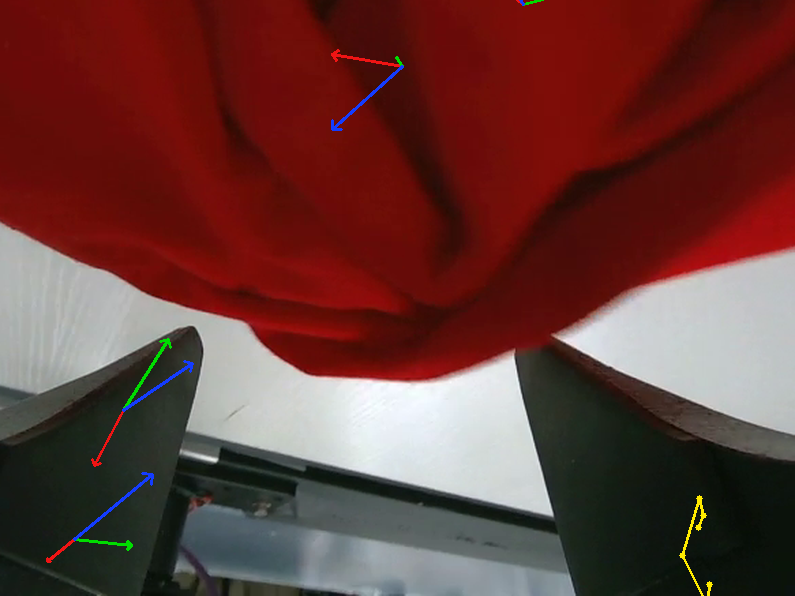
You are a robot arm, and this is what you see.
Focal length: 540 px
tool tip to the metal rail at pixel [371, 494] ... 29.2 centimeters
